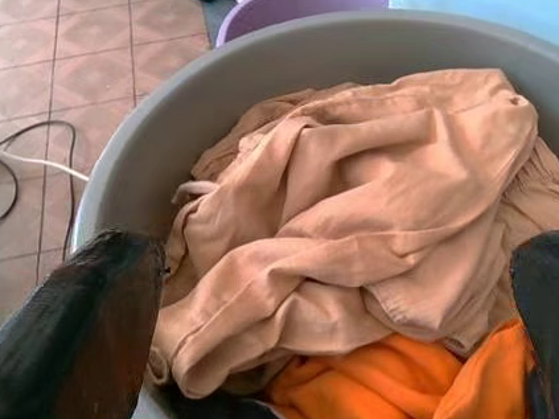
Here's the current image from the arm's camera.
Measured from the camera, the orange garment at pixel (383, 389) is 0.26 metres away.
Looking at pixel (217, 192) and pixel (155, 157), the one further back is pixel (155, 157).
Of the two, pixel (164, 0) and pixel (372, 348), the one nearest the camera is pixel (372, 348).
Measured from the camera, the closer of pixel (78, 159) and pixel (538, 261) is pixel (538, 261).
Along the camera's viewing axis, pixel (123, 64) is 1.23 metres out.
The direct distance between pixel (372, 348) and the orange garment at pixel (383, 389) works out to 0.02 metres.
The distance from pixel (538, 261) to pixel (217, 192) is 0.21 metres.
